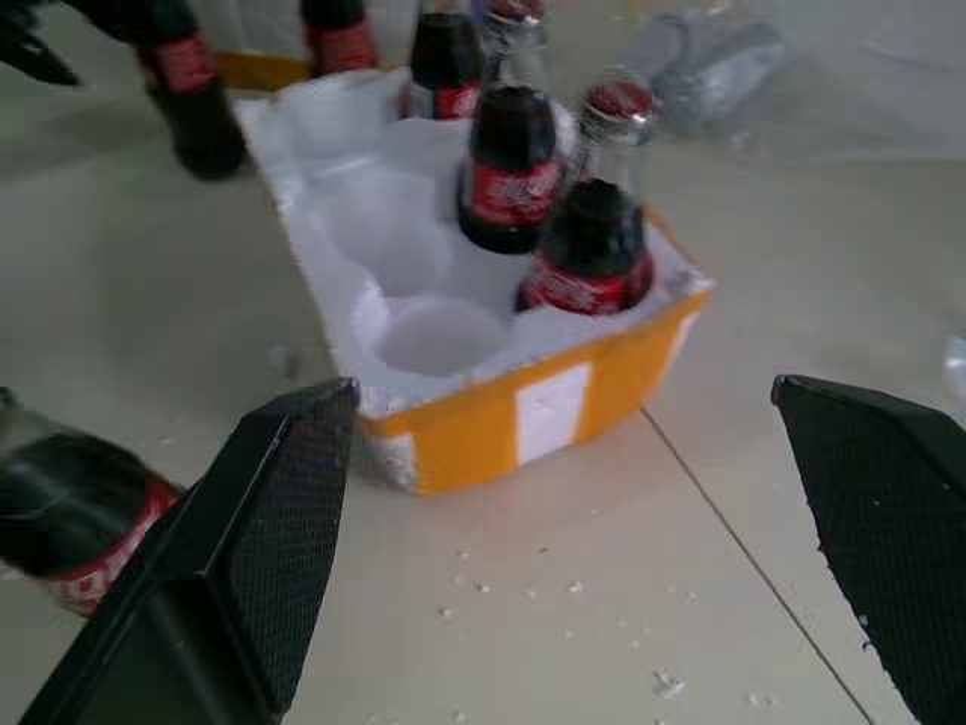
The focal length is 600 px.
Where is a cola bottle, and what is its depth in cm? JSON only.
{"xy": [510, 169], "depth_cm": 30.3}
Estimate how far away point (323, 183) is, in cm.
33.5
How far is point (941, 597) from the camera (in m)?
0.065
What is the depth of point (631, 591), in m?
0.293
